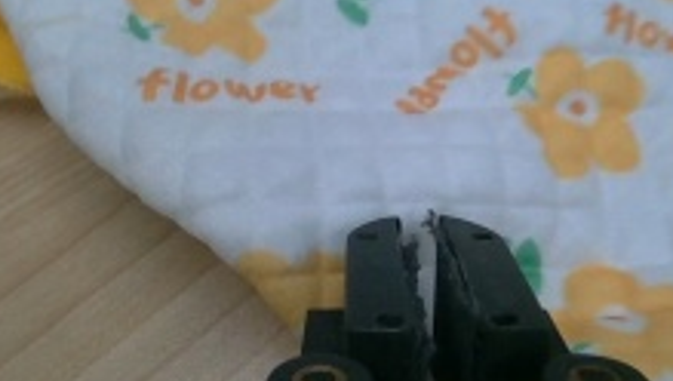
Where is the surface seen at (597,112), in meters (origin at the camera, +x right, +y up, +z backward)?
(0.050, 0.015, -0.128)

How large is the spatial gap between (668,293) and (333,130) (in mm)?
61

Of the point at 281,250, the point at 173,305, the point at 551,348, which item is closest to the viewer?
the point at 551,348

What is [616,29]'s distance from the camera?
136 millimetres

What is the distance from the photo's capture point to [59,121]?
4.14 inches

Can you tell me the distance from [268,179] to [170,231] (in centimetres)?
3.8

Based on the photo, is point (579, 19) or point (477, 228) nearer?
point (477, 228)

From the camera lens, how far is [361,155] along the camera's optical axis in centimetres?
10.1

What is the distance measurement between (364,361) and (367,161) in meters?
0.036

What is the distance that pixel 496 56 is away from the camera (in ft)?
0.429

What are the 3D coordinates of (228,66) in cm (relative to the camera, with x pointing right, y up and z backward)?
(-1.7, 2.0, -11.0)

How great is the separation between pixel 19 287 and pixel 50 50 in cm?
4.4

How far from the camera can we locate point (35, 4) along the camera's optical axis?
12.9 cm

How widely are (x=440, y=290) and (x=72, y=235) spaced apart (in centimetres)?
7.4

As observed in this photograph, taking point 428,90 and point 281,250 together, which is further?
point 428,90

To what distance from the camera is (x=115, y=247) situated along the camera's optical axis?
0.410 ft

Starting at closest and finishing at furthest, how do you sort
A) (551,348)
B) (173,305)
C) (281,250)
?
(551,348) < (281,250) < (173,305)

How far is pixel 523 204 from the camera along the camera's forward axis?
0.330 feet

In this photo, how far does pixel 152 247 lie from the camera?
12.5cm

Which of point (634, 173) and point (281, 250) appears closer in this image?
point (281, 250)

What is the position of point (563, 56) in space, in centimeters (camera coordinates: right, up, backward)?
(4.5, 2.6, -13.2)

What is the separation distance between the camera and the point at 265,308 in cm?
11.9
